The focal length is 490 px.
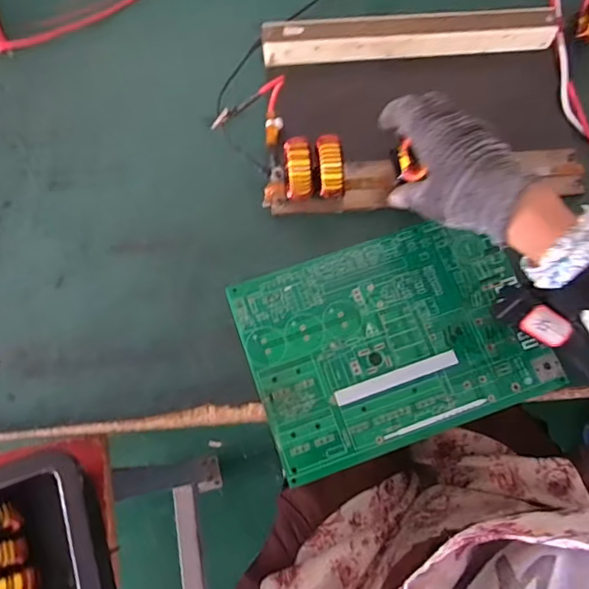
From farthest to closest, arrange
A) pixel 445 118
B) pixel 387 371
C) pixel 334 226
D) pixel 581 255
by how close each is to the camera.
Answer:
1. pixel 334 226
2. pixel 387 371
3. pixel 445 118
4. pixel 581 255

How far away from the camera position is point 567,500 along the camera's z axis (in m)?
0.494

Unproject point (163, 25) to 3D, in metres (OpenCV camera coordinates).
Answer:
(-0.140, -0.287, 0.541)

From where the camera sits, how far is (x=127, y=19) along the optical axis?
548 millimetres

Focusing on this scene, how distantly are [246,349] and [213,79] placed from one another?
0.912ft

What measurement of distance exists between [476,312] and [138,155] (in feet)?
1.167

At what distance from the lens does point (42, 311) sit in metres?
0.456

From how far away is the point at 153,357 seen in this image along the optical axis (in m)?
0.436

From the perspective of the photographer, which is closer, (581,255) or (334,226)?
(581,255)

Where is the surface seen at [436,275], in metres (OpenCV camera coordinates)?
(0.132, -0.018, 0.454)

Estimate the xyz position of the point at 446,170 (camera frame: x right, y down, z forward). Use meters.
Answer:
(0.112, -0.091, 0.363)

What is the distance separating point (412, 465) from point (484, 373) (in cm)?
19.5

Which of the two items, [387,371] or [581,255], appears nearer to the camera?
[581,255]

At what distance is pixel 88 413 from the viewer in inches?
16.61

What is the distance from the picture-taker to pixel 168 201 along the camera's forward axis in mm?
478

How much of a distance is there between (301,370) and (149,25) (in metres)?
0.405

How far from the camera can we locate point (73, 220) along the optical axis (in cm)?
48.0

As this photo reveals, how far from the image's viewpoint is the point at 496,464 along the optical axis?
1.608 ft

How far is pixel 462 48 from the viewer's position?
1.697 feet

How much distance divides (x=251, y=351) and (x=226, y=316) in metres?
0.040

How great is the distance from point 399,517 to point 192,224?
363 mm

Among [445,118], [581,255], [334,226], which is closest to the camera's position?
[581,255]

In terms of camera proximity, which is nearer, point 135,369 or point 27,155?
point 135,369
